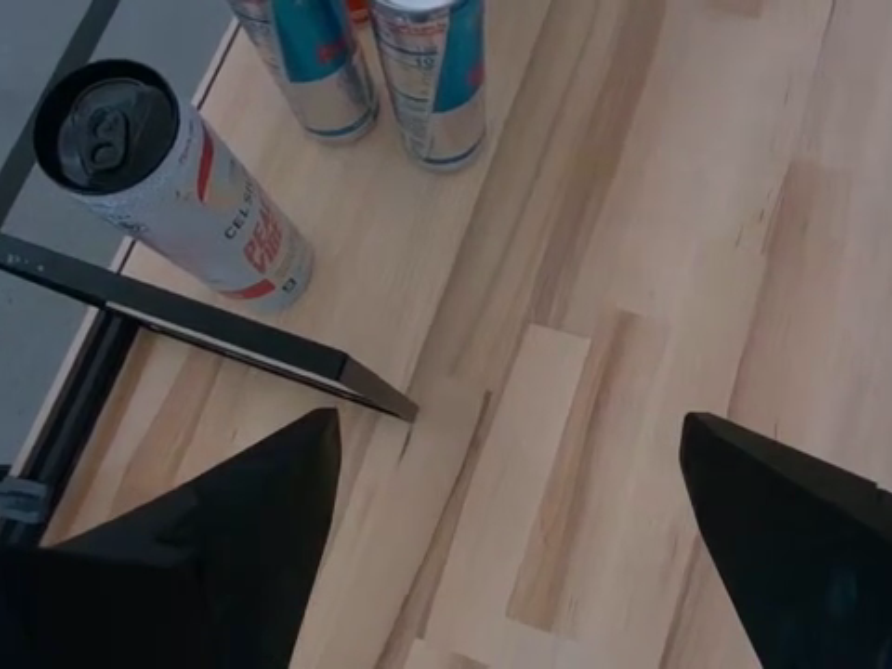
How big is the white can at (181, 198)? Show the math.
Actual span ≈ 15.1 cm
Endpoints: (59, 83), (290, 301)
Span in the image = √((290 − 59)² + (301 − 83)²) = 318 px
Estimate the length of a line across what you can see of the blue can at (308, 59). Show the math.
Actual span ≈ 4.7 cm
Endpoints: (276, 79), (352, 34)
Span in the image = √((352 − 276)² + (79 − 34)²) = 88 px
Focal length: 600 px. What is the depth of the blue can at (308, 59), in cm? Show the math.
Distance = focal length × actual span / span in the image = 600 × 4.7 / 88 = 32.0 cm
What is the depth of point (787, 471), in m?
0.082
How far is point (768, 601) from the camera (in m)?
0.084
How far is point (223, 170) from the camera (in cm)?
24.2
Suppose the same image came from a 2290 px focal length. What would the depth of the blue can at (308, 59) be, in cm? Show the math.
Distance = focal length × actual span / span in the image = 2290 × 4.7 / 88 = 122.3 cm
